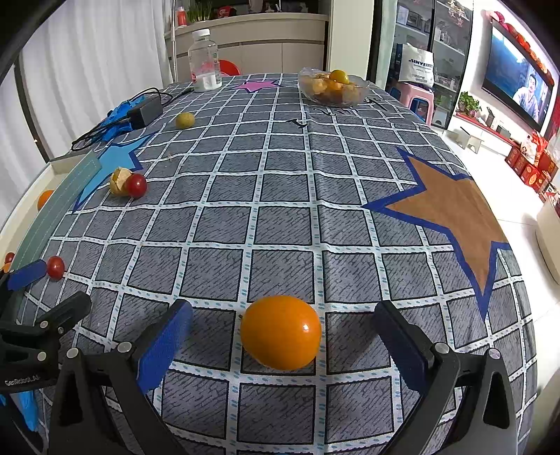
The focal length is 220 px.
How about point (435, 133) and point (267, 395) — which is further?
point (435, 133)

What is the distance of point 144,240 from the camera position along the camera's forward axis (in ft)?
0.457

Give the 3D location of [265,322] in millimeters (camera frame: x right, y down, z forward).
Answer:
(-7, 33, 81)

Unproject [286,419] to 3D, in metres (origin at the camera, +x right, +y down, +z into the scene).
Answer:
(0.002, 0.086, 0.076)

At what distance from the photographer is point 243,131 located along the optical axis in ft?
0.764

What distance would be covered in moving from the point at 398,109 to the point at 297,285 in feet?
1.209

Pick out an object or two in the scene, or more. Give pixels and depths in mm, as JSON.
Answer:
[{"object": "orange kumquat-like fruit", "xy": [281, 331], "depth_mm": 78}]

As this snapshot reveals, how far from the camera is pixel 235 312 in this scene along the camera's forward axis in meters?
0.110

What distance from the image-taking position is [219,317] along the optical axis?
10.8cm

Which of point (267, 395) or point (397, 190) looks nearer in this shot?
point (267, 395)

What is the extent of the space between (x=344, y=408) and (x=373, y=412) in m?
0.017

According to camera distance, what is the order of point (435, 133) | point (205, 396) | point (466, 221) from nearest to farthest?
point (205, 396)
point (466, 221)
point (435, 133)

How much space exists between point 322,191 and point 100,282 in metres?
0.188

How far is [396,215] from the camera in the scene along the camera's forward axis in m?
0.151

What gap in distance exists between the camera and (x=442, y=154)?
203 millimetres

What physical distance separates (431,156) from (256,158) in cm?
20.6

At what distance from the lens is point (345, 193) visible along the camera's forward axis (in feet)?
0.543

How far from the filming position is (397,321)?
0.261 feet
